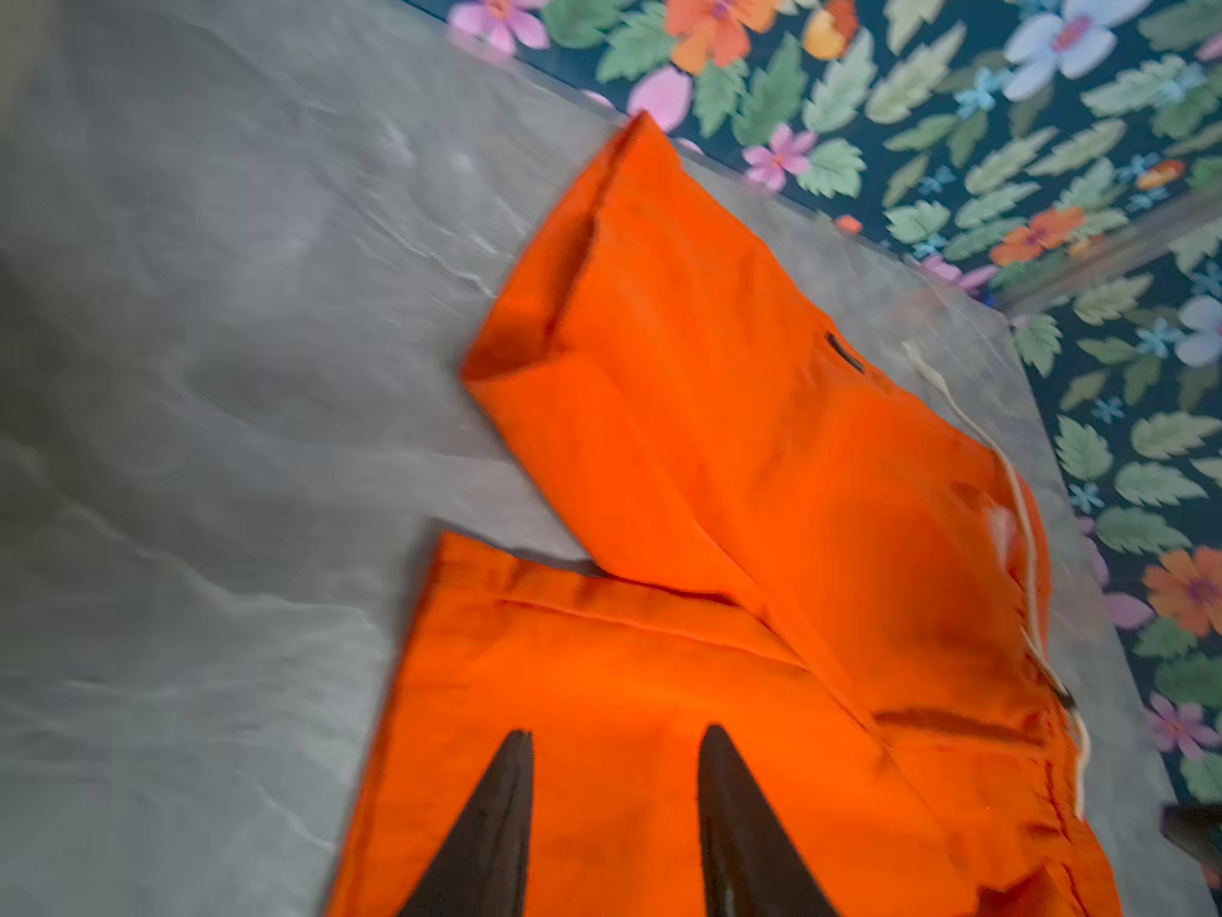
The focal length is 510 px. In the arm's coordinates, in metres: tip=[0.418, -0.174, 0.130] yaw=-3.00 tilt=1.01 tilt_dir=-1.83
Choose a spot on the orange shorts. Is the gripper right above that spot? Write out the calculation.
Orange shorts: pixel (809, 609)
Spot straight below the gripper: (447, 740)
Error right in the image ≈ 0.200 m
Error up in the image ≈ 0.056 m
Image right, in the arm's axes = (cos(yaw), sin(yaw)) = (cos(-3.00), sin(-3.00)) = (-0.990, -0.141)
Image up, in the arm's axes = (-sin(yaw), cos(yaw)) = (0.141, -0.990)
Move = error right · image right + error up · image up = 0.200 · (-0.990, -0.141) + 0.056 · (0.141, -0.990) = (-0.190, -0.084) m
Goal = tip + move = (0.418, -0.174) + (-0.190, -0.084) = (0.228, -0.258) m
Distance to move = √((-0.190)² + (-0.084)²) = 0.208 m
Lined up (within 0.02 m)? 0.208 ≥ 0.02, so no
